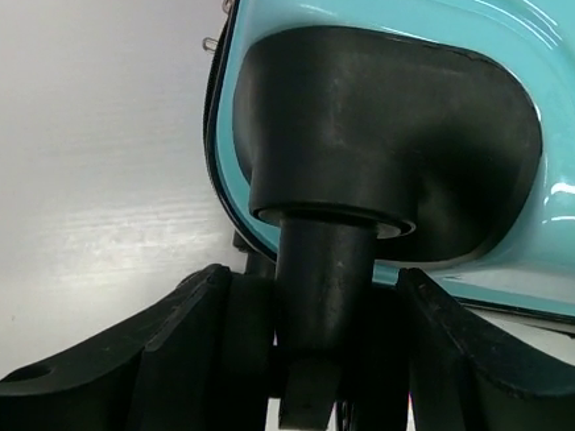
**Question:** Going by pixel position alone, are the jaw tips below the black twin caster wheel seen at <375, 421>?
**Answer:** No.

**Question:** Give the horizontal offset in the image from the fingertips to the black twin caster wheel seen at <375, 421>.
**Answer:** Right 1.5cm.

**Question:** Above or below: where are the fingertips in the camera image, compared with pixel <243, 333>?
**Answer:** Above.

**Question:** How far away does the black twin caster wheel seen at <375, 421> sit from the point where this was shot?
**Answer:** 12.3cm.

